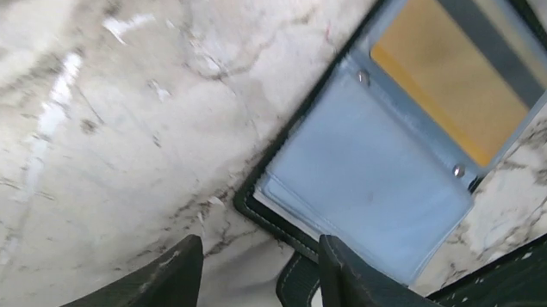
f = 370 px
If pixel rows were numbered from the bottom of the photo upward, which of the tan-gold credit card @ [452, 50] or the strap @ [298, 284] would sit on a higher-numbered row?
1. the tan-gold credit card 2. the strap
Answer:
1.
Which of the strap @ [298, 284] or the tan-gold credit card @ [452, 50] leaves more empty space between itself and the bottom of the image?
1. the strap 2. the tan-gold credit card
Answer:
2.
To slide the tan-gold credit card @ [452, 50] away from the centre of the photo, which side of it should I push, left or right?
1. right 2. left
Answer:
2.
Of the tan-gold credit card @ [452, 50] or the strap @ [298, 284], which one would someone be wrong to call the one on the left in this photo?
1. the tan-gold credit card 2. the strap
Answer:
1.
